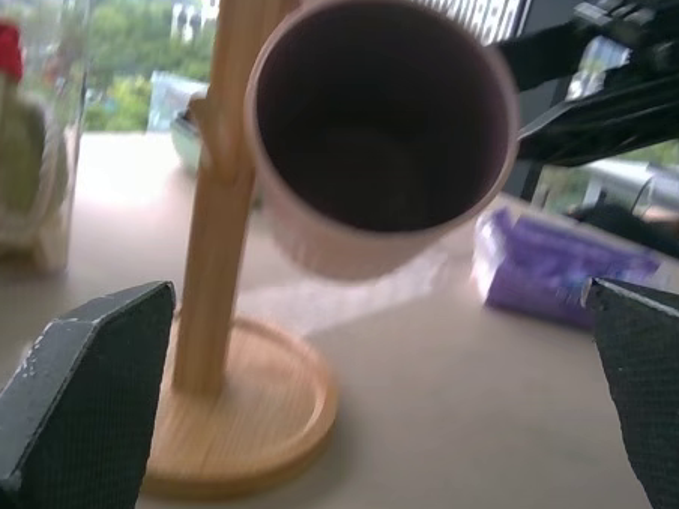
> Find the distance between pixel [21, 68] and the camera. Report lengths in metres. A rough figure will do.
About 0.30 m
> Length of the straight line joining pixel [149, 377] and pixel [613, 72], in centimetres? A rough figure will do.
About 26 cm
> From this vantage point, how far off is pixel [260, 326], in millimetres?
About 319 mm
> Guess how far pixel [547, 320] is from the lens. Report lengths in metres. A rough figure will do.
About 0.45 m
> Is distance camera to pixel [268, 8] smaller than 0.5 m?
Yes
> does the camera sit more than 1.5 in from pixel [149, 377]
Yes
